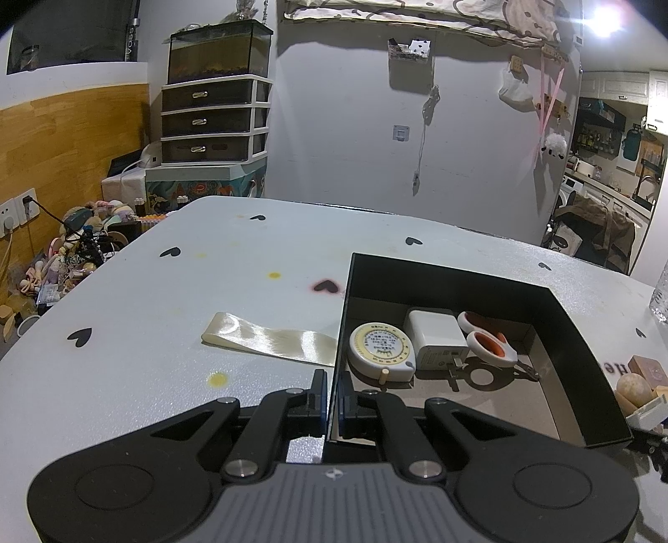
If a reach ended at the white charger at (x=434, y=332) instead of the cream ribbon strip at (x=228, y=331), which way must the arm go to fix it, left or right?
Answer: left
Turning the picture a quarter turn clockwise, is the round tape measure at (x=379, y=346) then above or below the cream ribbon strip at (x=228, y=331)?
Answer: below
